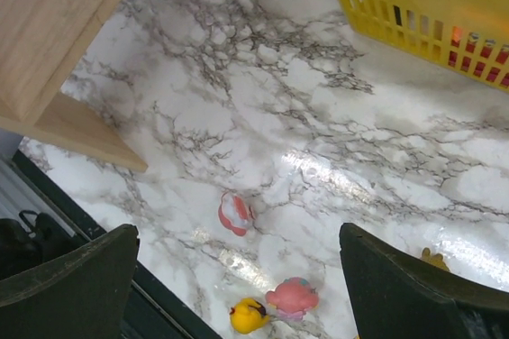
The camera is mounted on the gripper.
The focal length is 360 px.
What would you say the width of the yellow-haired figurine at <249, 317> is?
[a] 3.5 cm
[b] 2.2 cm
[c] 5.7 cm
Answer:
[a] 3.5 cm
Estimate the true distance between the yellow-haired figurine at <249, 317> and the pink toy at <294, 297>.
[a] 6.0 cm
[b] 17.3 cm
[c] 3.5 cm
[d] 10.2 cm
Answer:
[a] 6.0 cm
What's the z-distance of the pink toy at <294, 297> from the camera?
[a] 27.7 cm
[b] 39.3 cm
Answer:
[b] 39.3 cm
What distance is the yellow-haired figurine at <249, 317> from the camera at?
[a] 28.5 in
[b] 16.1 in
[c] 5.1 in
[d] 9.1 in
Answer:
[b] 16.1 in
